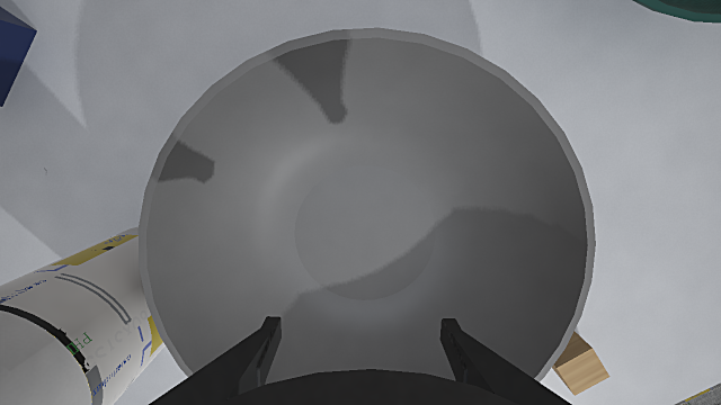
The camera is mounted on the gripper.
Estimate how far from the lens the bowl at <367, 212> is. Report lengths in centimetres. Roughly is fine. 17cm
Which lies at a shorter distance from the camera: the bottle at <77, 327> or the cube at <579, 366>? the bottle
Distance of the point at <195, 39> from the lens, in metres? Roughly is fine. 0.16m
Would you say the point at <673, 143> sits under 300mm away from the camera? yep
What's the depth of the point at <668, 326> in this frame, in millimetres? 189mm
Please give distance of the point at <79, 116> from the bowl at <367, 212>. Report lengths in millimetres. 147mm
